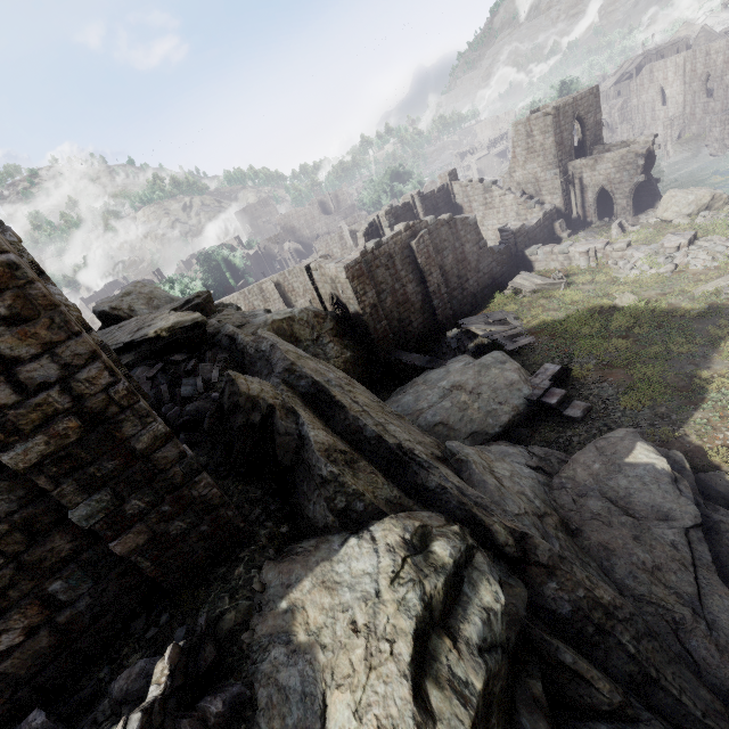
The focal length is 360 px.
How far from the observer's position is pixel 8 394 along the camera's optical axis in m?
3.80

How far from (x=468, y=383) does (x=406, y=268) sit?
31.5 feet

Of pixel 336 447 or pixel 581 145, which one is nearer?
pixel 336 447

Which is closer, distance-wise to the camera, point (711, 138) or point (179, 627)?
point (179, 627)

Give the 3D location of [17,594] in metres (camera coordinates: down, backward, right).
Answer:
(2.75, -4.38, -4.16)

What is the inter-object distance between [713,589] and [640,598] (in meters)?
1.26

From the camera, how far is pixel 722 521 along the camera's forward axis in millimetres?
7879

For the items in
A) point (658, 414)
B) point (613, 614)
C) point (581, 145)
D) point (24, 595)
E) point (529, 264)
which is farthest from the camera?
point (581, 145)

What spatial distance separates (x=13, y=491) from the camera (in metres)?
4.21

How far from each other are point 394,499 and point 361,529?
1.15 m

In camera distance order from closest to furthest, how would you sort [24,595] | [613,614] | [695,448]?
[24,595] → [613,614] → [695,448]

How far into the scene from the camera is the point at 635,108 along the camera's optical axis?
58.1 m

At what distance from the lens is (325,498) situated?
5941mm

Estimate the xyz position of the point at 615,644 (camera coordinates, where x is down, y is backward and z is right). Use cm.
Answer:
(401, -522, 360)

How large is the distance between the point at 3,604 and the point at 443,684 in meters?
5.11

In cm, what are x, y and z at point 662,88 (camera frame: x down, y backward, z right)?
(-4005, -5284, 4318)

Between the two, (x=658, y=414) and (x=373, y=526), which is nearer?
(x=373, y=526)

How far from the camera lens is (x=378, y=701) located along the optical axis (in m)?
3.53

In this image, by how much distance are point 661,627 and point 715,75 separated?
218 feet

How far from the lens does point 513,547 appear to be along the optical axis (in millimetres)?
6086

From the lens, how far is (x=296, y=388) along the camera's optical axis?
412 inches

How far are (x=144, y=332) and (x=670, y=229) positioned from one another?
31397 mm

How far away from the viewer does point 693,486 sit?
8898 millimetres
